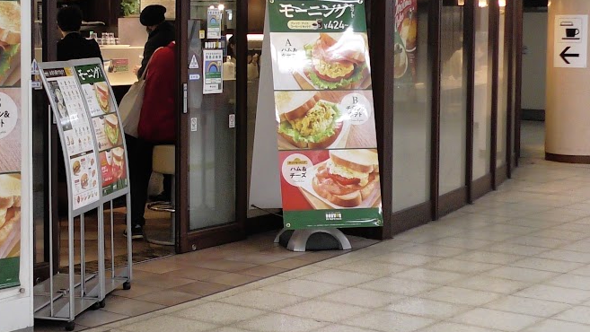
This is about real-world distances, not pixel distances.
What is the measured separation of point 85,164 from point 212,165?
7.63 feet

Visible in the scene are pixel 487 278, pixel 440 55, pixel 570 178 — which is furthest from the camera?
pixel 570 178

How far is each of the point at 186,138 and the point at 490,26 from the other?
4.69m

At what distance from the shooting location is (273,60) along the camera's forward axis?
7.86m

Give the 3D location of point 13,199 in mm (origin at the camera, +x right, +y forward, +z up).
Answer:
(-1422, 5457, -173)

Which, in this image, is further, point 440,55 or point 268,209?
point 440,55

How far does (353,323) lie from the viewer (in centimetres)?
617

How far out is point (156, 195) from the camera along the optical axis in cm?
982

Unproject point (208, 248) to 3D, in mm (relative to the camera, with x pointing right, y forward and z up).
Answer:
(-644, 8149, -609)

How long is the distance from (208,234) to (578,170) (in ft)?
22.8

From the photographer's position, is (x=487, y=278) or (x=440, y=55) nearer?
(x=487, y=278)

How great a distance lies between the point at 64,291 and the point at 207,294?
0.96 metres

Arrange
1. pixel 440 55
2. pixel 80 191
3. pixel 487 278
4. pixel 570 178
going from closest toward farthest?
1. pixel 80 191
2. pixel 487 278
3. pixel 440 55
4. pixel 570 178

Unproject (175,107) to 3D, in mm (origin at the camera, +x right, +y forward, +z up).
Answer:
(-855, 7786, 420)

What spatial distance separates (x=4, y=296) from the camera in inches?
216

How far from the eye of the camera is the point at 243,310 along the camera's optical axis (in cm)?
637

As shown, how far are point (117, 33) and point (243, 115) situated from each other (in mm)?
2628

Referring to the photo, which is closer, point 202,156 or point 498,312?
point 498,312

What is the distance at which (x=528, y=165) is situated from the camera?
46.8 ft

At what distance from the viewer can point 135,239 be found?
8341 millimetres

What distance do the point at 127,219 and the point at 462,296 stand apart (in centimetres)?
211

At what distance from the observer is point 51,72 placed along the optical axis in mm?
5834

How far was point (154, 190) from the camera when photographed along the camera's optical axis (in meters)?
9.79
